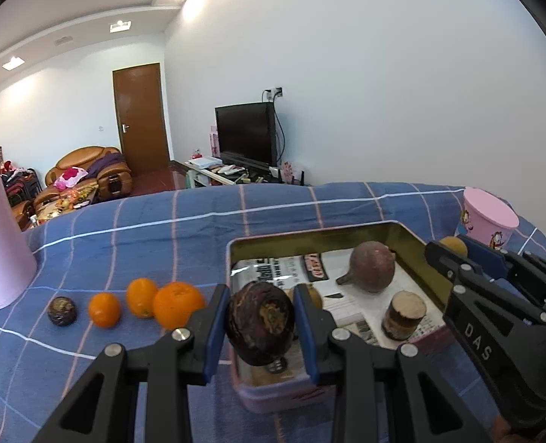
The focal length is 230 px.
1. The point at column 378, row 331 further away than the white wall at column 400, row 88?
No
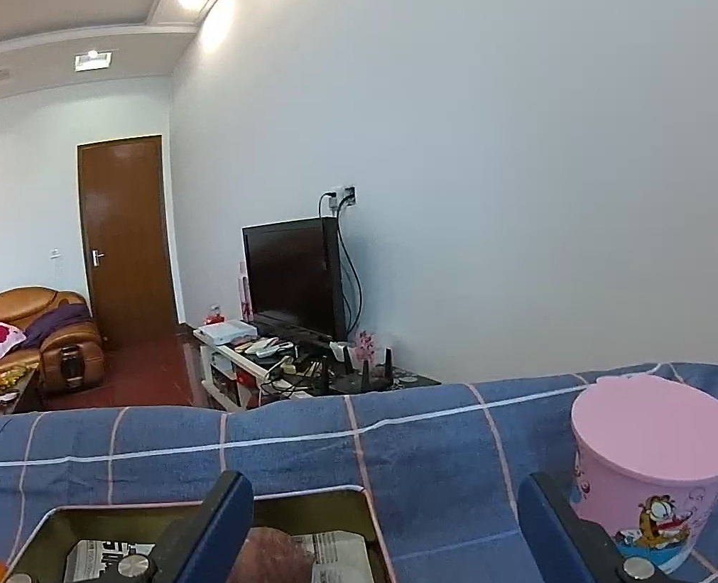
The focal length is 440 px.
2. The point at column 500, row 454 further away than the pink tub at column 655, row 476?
Yes
